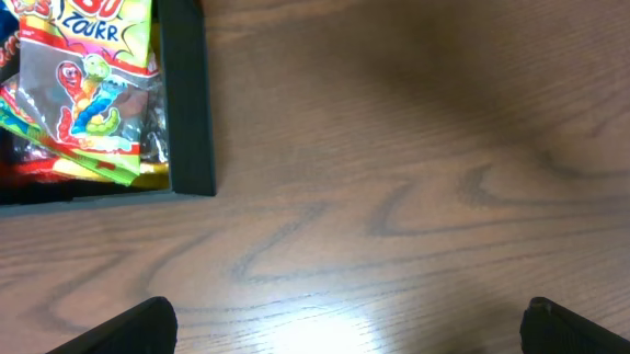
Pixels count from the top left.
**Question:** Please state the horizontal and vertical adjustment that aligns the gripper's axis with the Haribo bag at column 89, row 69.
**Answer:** left by 192 millimetres / up by 48 millimetres

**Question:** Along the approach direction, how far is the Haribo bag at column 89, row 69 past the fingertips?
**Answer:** around 202 millimetres

